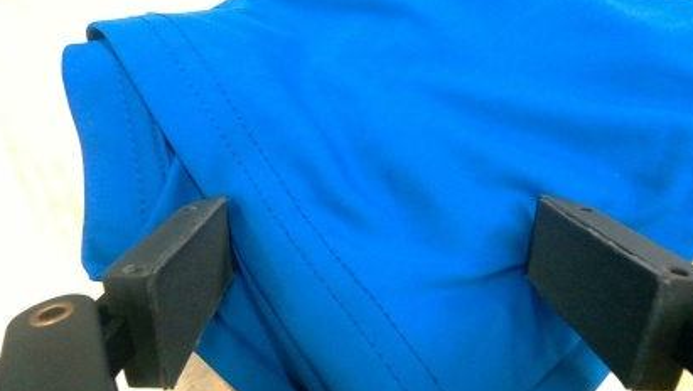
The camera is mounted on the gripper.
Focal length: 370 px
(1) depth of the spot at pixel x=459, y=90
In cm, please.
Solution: The depth is 13 centimetres.
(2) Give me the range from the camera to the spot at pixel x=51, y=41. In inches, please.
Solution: The camera is 6 inches from the spot at pixel x=51, y=41.
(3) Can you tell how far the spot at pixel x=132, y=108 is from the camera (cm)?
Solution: Depth: 10 centimetres.
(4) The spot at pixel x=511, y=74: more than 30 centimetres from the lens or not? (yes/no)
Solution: no
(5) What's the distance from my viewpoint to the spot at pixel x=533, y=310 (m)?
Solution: Somewhere near 0.10 metres.
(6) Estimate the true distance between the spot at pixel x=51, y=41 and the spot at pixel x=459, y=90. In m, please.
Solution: They're about 0.16 metres apart.
